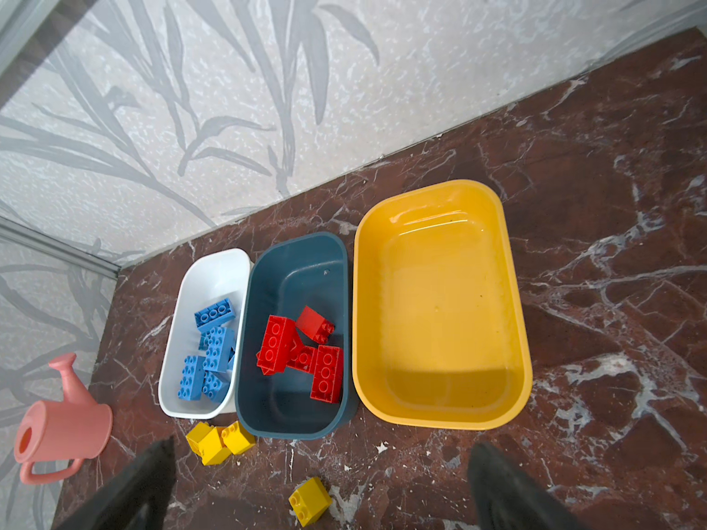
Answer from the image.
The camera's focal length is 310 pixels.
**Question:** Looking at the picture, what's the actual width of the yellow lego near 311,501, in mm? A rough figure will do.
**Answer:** 42

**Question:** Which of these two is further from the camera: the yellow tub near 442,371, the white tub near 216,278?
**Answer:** white tub

